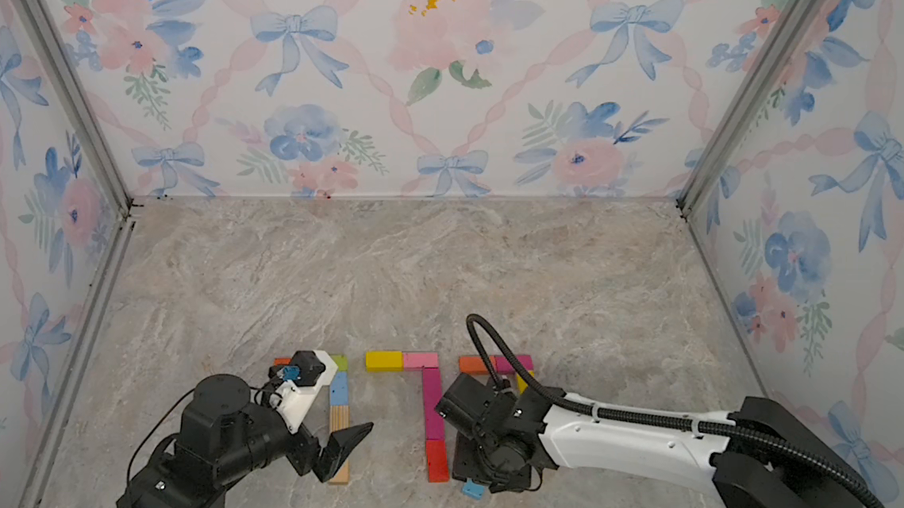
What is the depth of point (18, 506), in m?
0.90
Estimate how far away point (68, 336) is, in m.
1.08
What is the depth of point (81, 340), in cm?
107.7
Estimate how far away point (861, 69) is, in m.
0.84
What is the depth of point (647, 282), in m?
1.11
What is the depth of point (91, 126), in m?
1.10
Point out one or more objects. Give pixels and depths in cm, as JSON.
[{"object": "red block", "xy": [436, 451], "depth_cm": 89.6}, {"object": "yellow block", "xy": [375, 361], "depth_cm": 99.4}, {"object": "pink block", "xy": [413, 360], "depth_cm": 99.4}]
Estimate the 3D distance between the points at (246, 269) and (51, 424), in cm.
41.3
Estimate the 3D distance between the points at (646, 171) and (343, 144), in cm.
62.6
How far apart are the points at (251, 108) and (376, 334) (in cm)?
48.0
